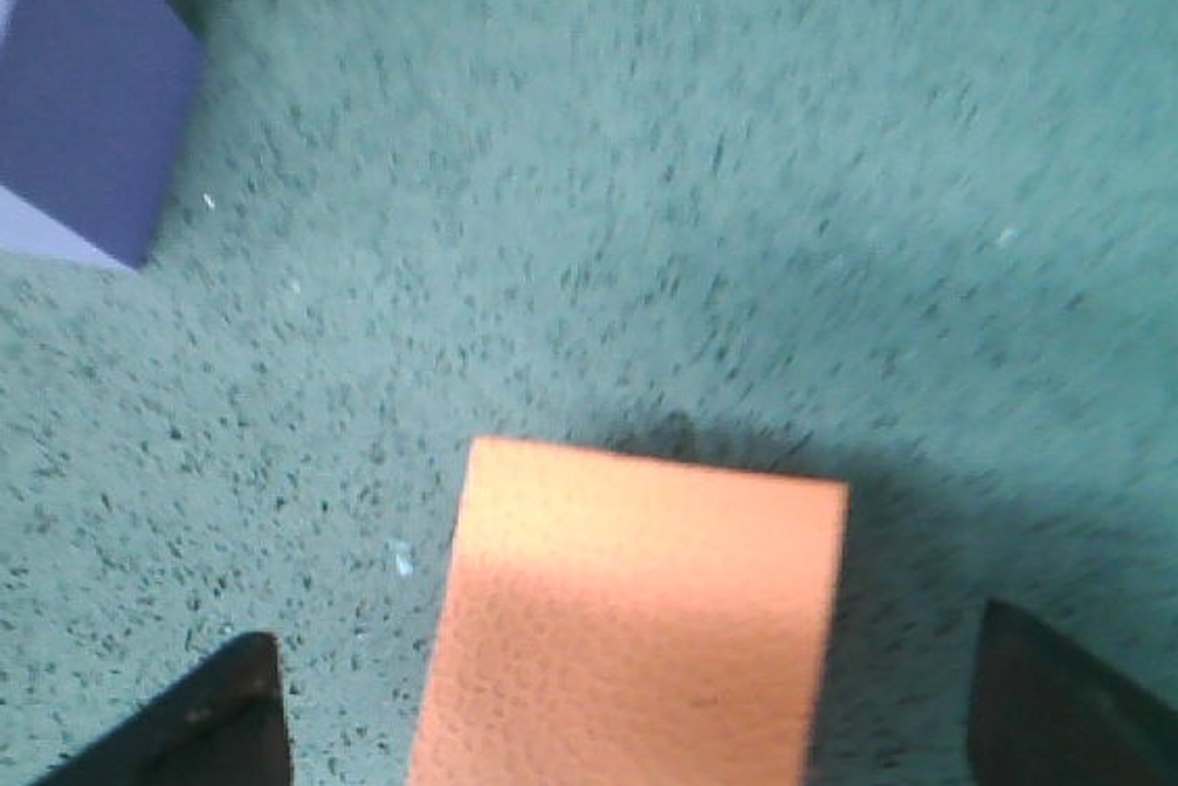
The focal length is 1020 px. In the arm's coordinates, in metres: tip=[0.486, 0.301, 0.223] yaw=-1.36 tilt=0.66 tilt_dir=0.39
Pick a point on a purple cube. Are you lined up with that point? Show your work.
Purple cube: at (71, 61)
Where the gripper would land, going straight down: (671, 701)
Error right in the picture ≈ -0.116 m
Error up in the picture ≈ 0.125 m
Picture right, in the arm's axes = (cos(yaw), sin(yaw)) = (cos(-1.36), sin(-1.36)) = (0.209, -0.978)
Picture up, in the arm's axes = (-sin(yaw), cos(yaw)) = (0.978, 0.209)
Move = error right × picture right + error up × picture up = -0.116 × (0.209, -0.978) + 0.125 × (0.978, 0.209) = (0.098, 0.140) m
Goal = tip + move = (0.486, 0.301) + (0.098, 0.140) = (0.584, 0.441) m
Length of the move = √(0.098² + 0.140²) = 0.171 m
Lined up (within 0.02 m)? 0.171 ≥ 0.02, so no
